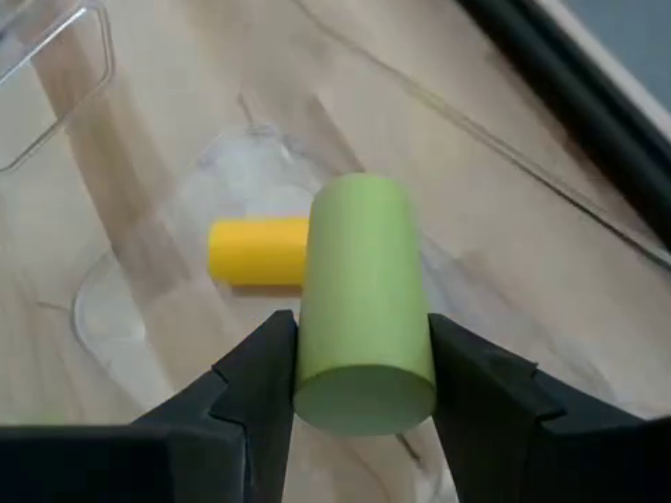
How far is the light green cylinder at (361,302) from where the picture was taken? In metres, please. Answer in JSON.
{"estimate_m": 0.091}

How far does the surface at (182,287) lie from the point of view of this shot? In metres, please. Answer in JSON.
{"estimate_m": 0.223}

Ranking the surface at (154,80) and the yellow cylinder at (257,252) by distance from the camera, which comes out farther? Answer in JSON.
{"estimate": "surface at (154,80)"}

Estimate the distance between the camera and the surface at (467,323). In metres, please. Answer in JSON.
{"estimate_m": 0.213}

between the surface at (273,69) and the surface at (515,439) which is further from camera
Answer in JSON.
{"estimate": "surface at (273,69)"}

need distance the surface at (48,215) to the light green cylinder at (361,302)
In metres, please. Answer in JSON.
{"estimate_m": 0.221}

